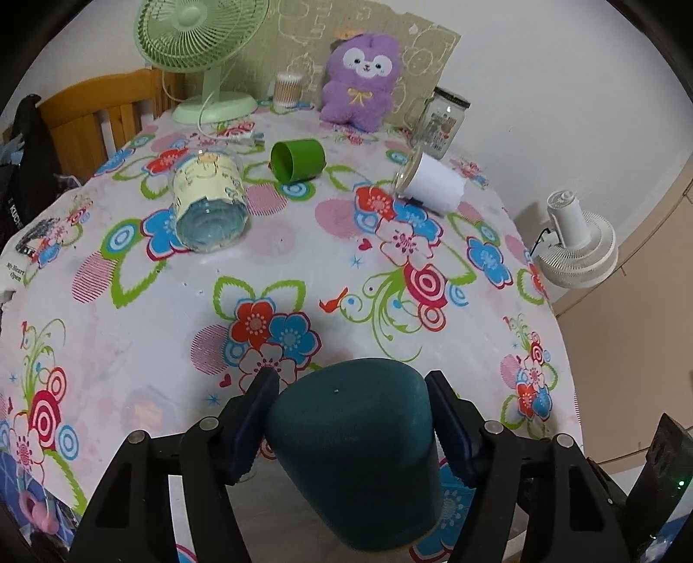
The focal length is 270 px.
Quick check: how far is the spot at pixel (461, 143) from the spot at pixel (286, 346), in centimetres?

Close to 64.3 cm.

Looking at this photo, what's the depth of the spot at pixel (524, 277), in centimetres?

The spot at pixel (524, 277) sits about 32.5 cm away.

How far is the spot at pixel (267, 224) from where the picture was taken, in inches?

The spot at pixel (267, 224) sits about 9.6 in away.

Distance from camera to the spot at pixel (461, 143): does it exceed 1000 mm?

No.

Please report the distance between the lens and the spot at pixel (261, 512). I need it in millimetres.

It's about 122 mm away.

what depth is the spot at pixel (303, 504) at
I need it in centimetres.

The camera is 13.3 cm from the spot at pixel (303, 504).

